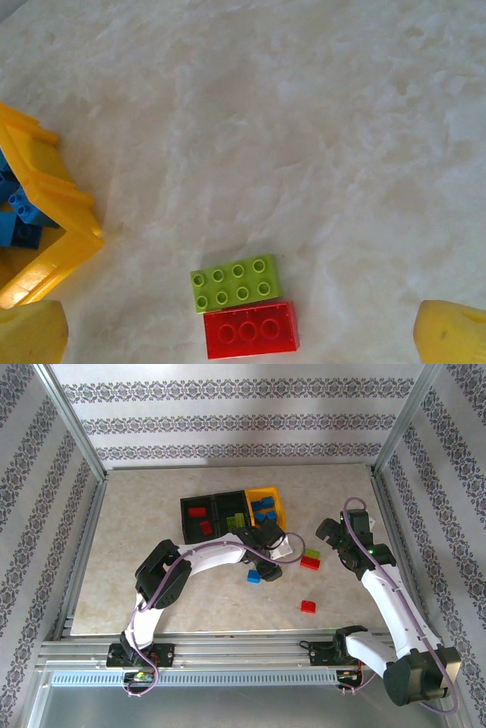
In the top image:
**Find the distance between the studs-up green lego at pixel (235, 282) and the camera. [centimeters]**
25.8 cm

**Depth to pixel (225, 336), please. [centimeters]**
25.1 cm

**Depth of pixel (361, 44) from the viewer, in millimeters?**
297 mm

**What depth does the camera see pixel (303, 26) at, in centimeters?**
31.7 cm

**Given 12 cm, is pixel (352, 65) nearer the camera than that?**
no

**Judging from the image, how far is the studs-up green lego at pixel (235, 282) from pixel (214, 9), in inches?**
10.4 in

